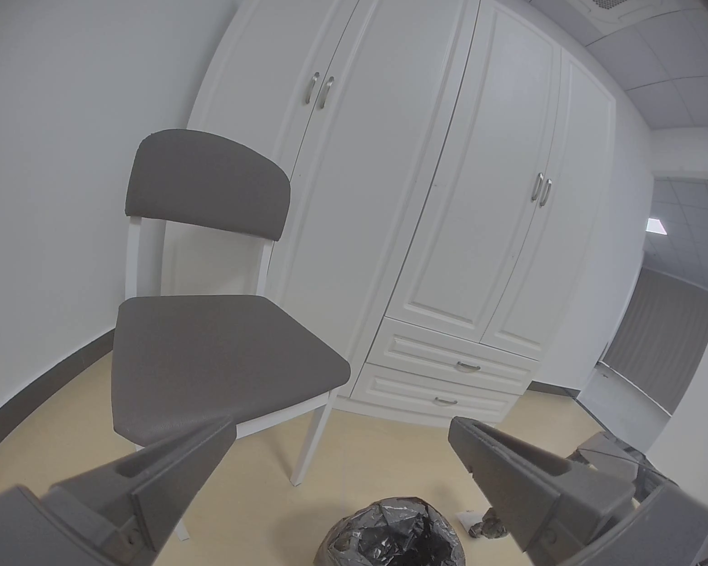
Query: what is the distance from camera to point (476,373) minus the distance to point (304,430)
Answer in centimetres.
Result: Approx. 13 centimeters.
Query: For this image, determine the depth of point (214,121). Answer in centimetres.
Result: Approx. 59 centimeters.
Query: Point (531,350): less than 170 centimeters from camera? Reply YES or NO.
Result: YES.
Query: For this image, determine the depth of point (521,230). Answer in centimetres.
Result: Approx. 73 centimeters.
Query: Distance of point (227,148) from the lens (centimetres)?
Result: Approx. 45 centimeters.
